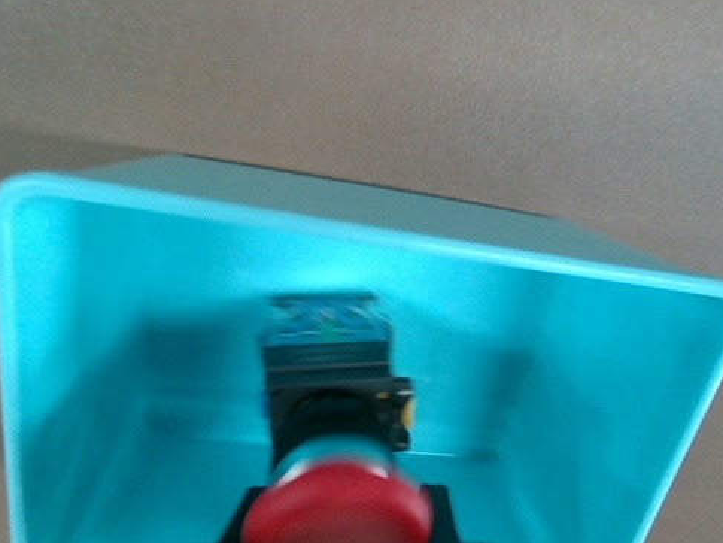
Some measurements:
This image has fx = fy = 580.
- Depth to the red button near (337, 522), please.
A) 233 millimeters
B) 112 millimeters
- B
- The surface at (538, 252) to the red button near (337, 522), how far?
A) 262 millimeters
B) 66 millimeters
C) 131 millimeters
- B
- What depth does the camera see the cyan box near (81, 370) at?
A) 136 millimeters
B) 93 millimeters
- A
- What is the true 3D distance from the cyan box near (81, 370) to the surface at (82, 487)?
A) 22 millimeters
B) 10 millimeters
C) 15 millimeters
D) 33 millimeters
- D
